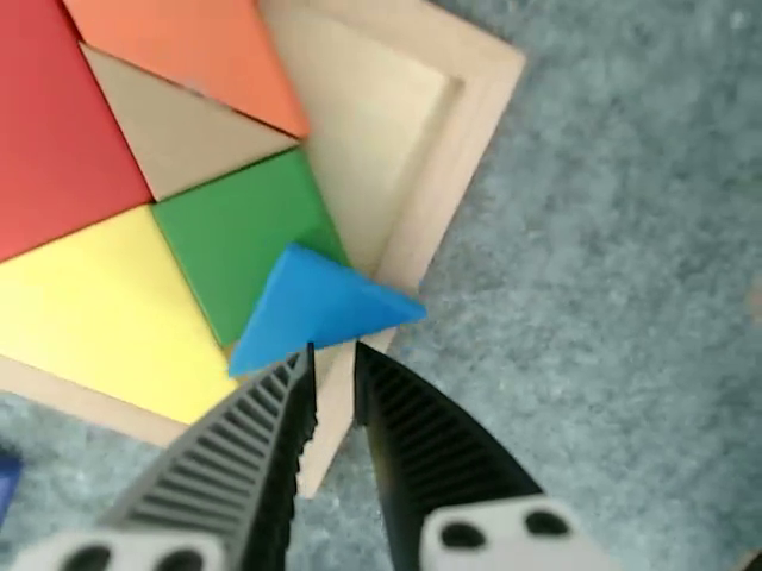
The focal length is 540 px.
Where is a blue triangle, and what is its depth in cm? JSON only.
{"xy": [323, 303], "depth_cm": 12.0}
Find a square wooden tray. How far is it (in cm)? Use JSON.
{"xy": [479, 106], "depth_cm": 11.2}
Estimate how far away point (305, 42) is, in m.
0.113
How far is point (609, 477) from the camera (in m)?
0.149
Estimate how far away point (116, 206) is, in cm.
11.8
